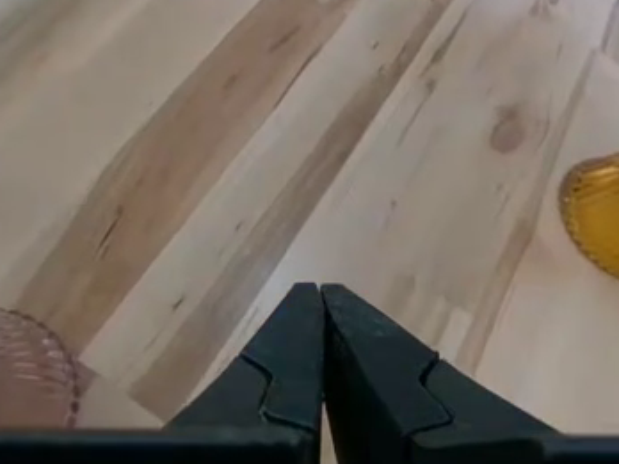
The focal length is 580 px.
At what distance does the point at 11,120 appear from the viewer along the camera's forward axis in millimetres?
247

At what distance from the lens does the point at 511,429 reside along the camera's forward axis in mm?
60

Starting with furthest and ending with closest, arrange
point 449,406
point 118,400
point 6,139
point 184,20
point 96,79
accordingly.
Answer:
point 184,20 > point 96,79 > point 6,139 > point 118,400 > point 449,406

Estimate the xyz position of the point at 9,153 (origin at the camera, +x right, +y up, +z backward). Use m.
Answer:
(-0.131, 0.034, -0.241)

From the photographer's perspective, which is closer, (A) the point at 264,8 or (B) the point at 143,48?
(B) the point at 143,48

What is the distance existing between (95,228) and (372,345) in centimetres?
19.0

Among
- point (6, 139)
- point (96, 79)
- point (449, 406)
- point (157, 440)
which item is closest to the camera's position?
point (157, 440)

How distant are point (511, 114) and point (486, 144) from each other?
0.098ft

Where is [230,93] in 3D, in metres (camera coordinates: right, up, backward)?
(-0.040, 0.069, -0.285)

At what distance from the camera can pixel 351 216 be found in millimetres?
277

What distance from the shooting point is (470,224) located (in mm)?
295

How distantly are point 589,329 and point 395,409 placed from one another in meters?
0.262

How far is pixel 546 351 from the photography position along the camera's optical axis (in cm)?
28.0

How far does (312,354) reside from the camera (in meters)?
0.077

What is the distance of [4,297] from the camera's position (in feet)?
0.716

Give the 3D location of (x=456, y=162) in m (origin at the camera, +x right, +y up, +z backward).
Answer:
(0.076, 0.036, -0.308)

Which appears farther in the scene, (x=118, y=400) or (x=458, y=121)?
(x=458, y=121)

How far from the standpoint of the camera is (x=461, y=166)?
0.308 meters

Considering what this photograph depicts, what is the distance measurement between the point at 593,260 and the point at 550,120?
0.282 feet

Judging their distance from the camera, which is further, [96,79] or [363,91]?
[363,91]

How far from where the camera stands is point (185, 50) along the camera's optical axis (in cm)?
28.7

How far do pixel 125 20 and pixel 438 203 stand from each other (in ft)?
0.603

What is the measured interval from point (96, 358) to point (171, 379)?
0.030 meters
